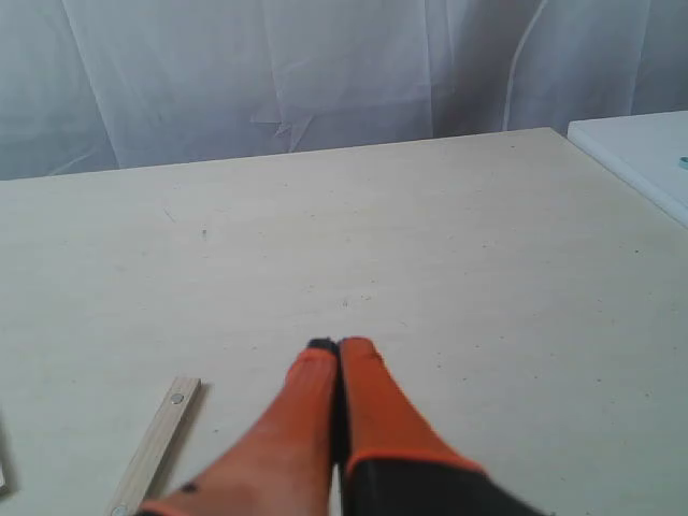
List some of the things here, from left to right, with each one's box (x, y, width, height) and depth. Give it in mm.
wooden stick: [105, 377, 96, 139]; 302 mm
white board: [568, 111, 120, 116]; 586 mm

